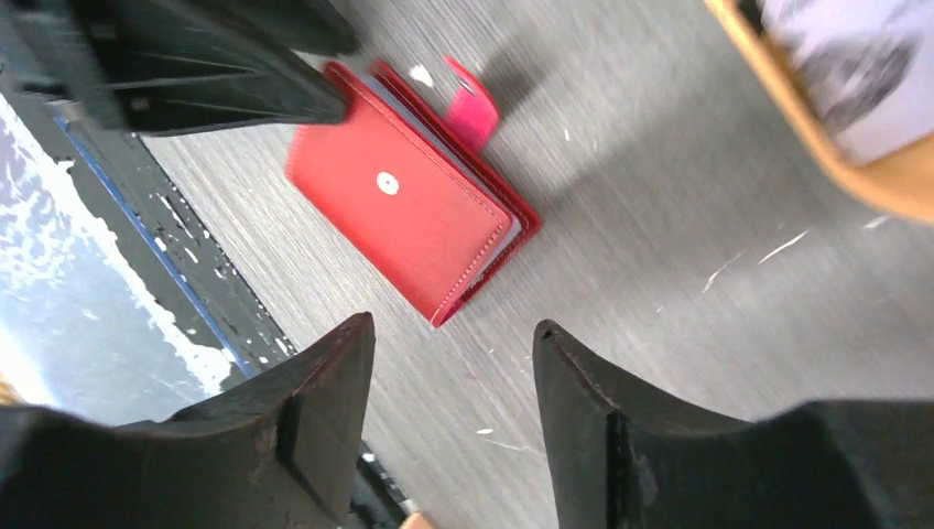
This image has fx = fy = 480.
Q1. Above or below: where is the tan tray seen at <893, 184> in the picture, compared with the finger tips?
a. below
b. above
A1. b.

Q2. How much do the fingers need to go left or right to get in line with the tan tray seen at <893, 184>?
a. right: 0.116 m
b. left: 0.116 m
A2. a.

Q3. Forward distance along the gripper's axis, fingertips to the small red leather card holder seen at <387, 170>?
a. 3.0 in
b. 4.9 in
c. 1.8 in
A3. a.

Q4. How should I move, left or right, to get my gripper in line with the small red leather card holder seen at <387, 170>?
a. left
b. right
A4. a.

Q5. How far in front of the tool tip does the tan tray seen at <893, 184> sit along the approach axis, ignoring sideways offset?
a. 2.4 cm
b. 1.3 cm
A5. b.

